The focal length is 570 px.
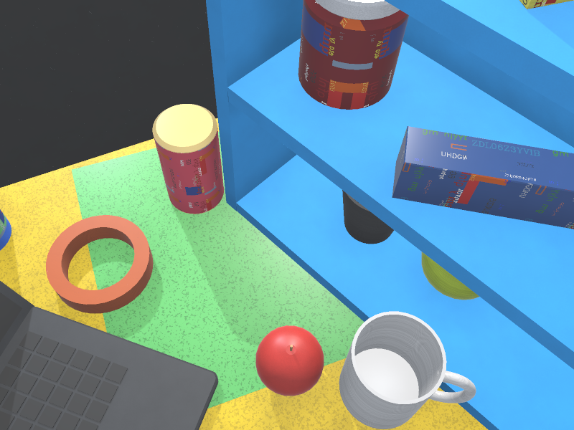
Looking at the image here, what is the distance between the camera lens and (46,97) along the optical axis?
1023 millimetres

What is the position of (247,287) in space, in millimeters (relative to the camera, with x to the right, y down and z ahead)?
(-43, 79, 616)

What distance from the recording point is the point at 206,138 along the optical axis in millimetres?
570

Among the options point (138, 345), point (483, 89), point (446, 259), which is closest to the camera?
point (446, 259)

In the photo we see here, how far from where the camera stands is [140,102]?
1130 millimetres

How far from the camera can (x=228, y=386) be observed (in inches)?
21.98

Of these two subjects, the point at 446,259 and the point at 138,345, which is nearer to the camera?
the point at 446,259

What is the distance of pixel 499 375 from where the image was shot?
55.5cm

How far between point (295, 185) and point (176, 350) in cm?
23.2

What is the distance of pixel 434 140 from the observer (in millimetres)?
416

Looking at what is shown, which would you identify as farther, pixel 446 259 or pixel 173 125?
pixel 173 125

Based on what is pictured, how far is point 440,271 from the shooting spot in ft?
1.820

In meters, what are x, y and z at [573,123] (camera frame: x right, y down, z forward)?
(0.233, -0.075, 0.462)

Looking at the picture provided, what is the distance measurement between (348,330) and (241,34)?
31.5cm

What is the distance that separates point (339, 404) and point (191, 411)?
14.2 centimetres

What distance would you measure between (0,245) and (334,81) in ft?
1.373

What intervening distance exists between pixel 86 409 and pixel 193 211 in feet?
0.781

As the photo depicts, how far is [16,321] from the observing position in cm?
56.9

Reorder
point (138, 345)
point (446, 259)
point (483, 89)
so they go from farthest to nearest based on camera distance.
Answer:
1. point (138, 345)
2. point (483, 89)
3. point (446, 259)

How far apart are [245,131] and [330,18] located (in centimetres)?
18.1

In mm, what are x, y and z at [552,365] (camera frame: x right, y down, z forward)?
(263, 150, 562)

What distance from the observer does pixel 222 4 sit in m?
0.428
